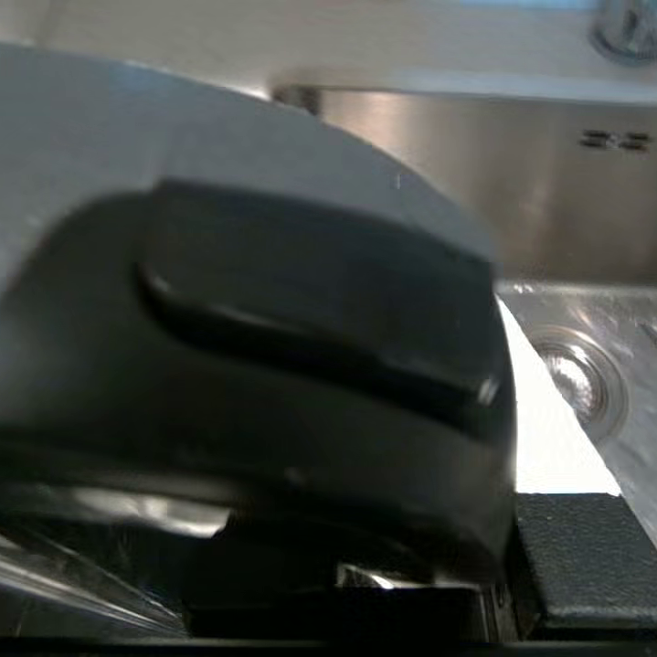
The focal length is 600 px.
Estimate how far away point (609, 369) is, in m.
0.536
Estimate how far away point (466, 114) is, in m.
0.401
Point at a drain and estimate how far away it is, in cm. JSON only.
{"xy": [584, 372], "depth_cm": 53.3}
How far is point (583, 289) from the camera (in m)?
0.567
